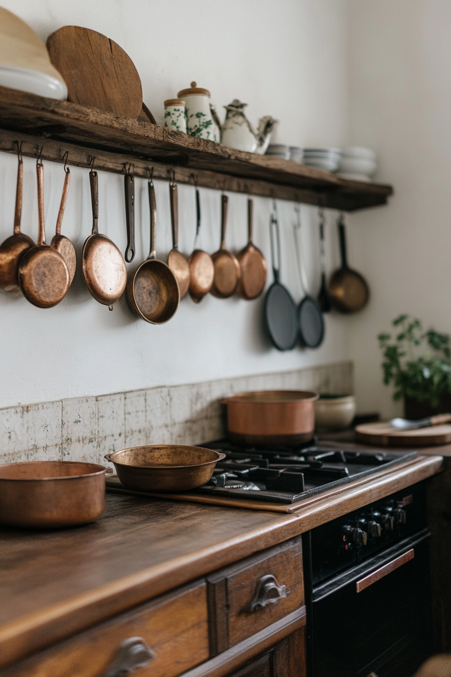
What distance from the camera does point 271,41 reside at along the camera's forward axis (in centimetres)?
247

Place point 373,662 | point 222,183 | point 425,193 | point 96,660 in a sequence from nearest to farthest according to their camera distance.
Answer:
point 96,660, point 373,662, point 222,183, point 425,193

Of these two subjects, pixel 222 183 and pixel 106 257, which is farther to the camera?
pixel 222 183

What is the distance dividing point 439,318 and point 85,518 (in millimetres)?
1875

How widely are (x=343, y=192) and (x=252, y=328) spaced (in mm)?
697

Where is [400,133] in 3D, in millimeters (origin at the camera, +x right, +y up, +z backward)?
(743, 869, -2742)

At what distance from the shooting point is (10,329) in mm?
1570

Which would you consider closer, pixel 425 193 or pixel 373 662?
pixel 373 662

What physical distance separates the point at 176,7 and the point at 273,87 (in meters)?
0.55

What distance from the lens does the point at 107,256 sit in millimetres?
1727

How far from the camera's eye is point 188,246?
2.08 m

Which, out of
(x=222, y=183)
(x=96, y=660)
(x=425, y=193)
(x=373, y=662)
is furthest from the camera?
(x=425, y=193)

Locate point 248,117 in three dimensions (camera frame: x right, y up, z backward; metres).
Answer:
(0.09, 0.81, -2.37)

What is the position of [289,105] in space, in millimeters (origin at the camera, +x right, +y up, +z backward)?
(253, 925, -2564)

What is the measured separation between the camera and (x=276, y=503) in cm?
140

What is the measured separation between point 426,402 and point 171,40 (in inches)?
64.1

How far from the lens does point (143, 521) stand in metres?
1.33

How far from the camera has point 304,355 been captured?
2639 millimetres

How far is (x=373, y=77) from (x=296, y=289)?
104 cm

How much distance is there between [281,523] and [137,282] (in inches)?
33.6

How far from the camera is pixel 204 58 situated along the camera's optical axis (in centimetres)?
216

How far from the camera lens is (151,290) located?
189 cm
